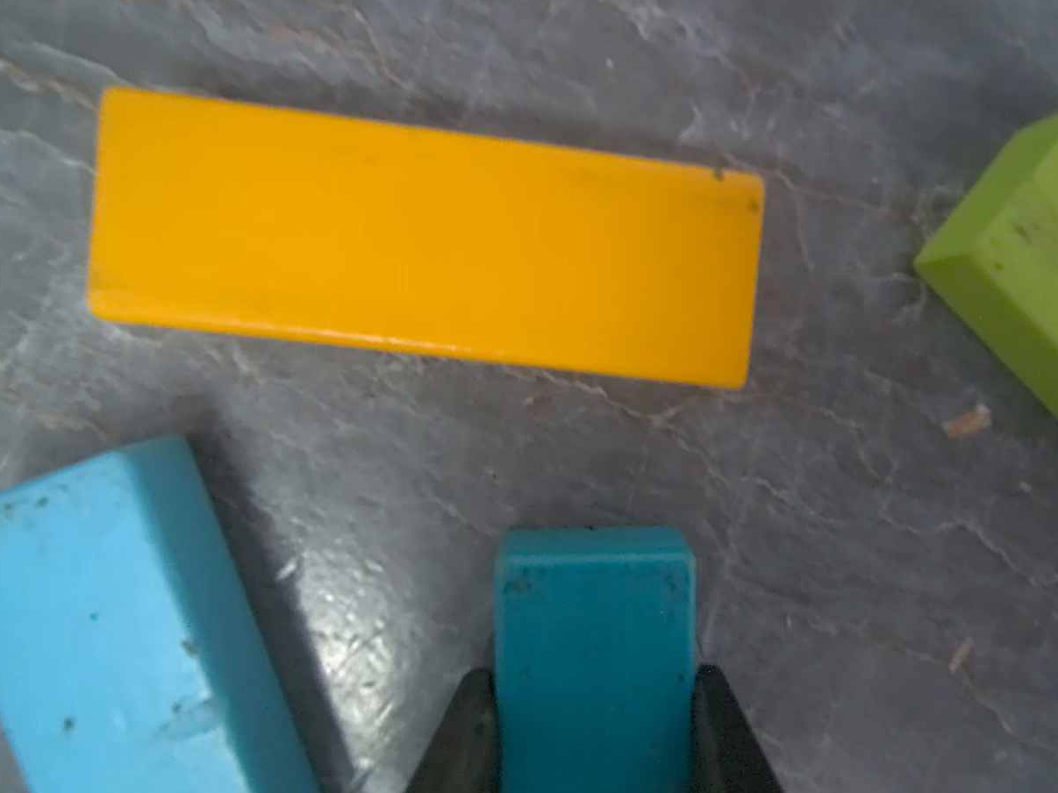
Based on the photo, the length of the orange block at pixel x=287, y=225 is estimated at 8.9 cm.
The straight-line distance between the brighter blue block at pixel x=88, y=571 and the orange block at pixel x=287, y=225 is 5.2 cm.
